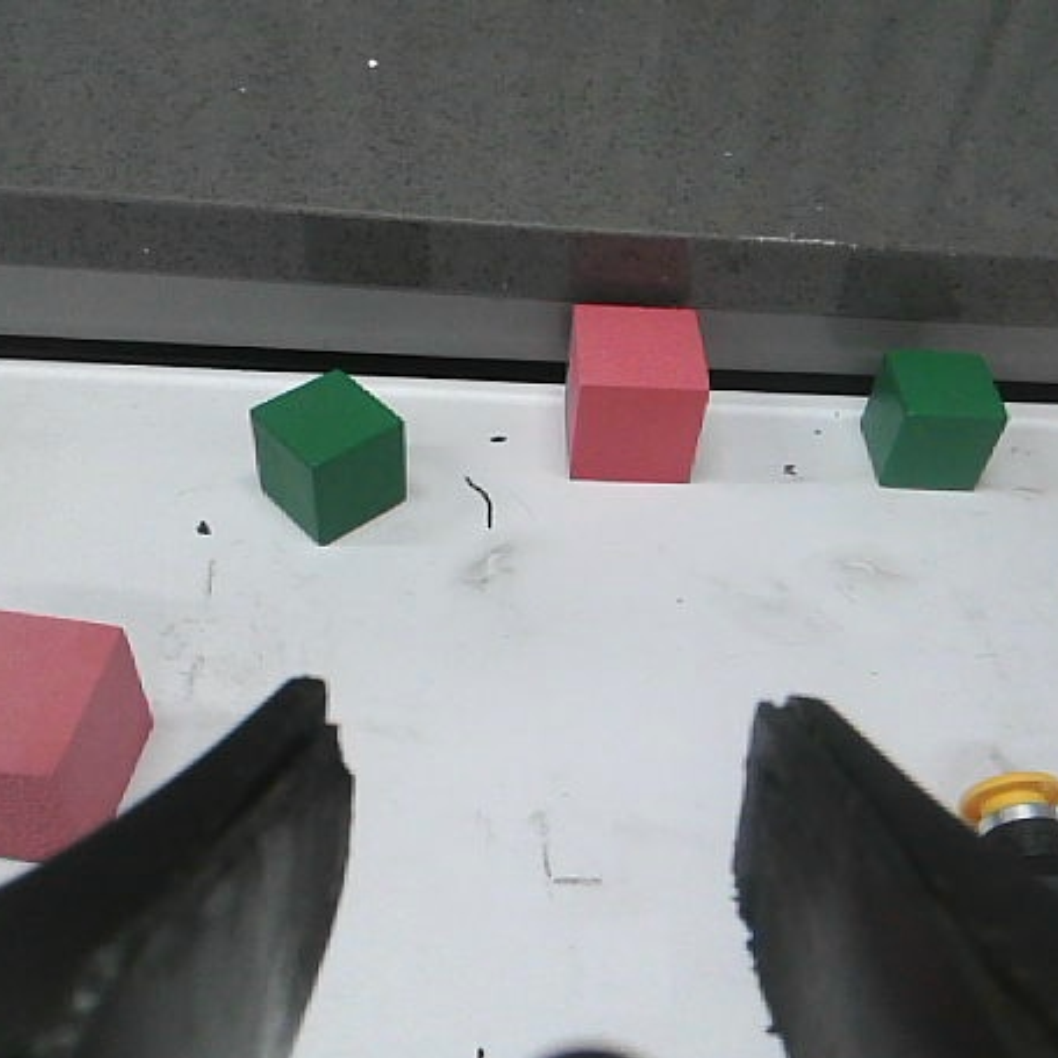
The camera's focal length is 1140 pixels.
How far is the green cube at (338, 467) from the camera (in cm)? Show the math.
True size ≈ 6.6 cm
Opposite edges: (298, 386), (365, 521)
Size in the image = √((365 − 298)² + (521 − 386)²) = 151 px
Depth = focal length × true size / size in the image = 1140 × 6.6 / 151 = 49.8 cm
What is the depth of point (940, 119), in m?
0.637
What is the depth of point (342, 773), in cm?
11.2
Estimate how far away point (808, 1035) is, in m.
0.101
